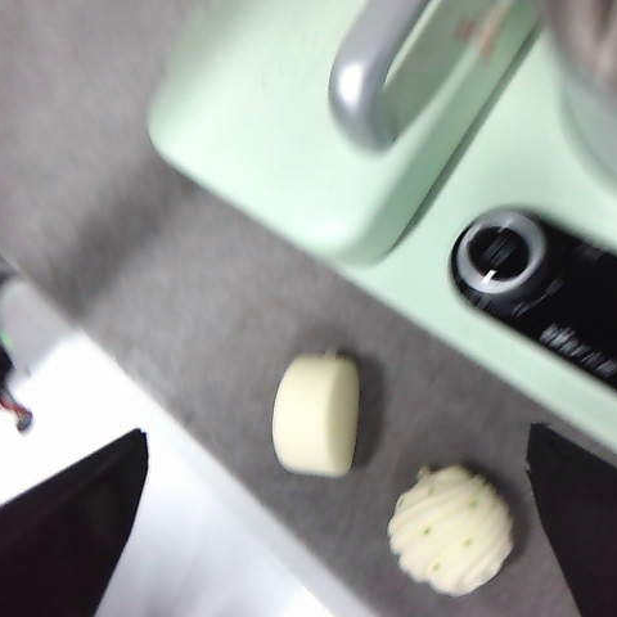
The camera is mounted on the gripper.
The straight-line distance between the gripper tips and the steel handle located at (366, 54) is 16.3cm.
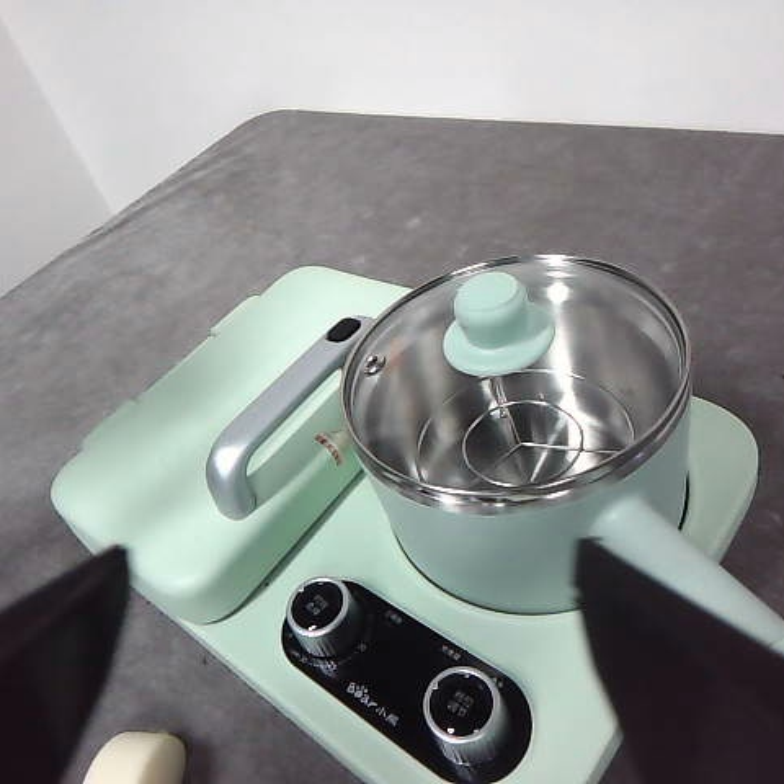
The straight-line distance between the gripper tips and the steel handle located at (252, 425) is 27.3cm.
